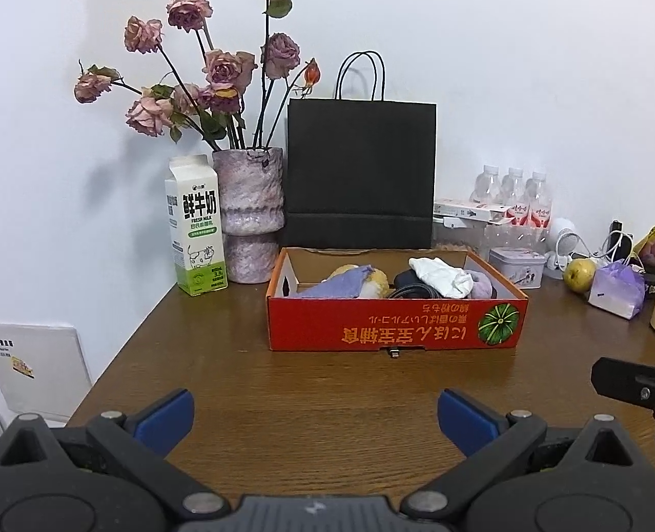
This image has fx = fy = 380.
Which is at a greater distance from the camera, the point at (x=247, y=198) or the red box at (x=395, y=322)?
=> the point at (x=247, y=198)
What depth does the camera see the wooden table at (x=318, y=381) at, in mm?
=> ~398 millimetres
What's the straight distance from the red box at (x=395, y=322) over to the wooden table at (x=318, y=381), in mm?
=> ~115 millimetres
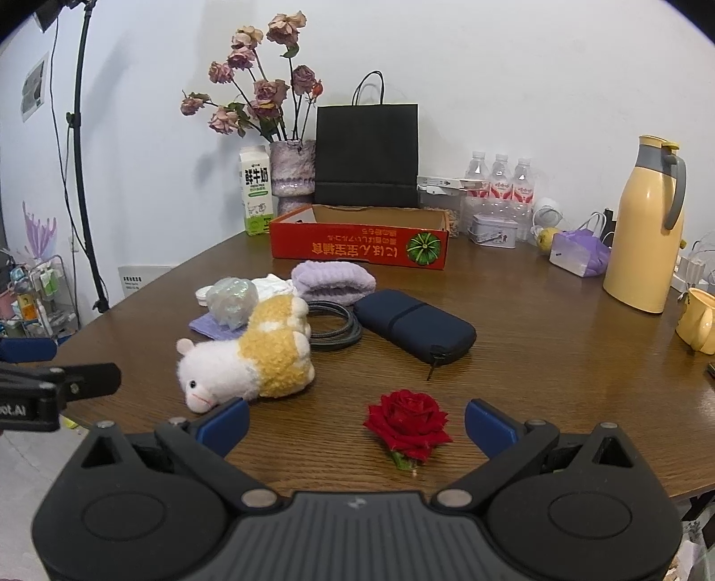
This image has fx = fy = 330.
Which is at a greater distance from the camera, the red rose at (x=409, y=423) or the crumpled plastic bag at (x=233, y=297)?
=> the crumpled plastic bag
What depth does the camera see the open red cardboard box at (x=360, y=246) at, in mm?
=> ~572 millimetres
What's the straight distance from the wooden table at (x=559, y=340) over to the dark blue zip case at (x=416, y=326), in mm?
=> ~190 millimetres
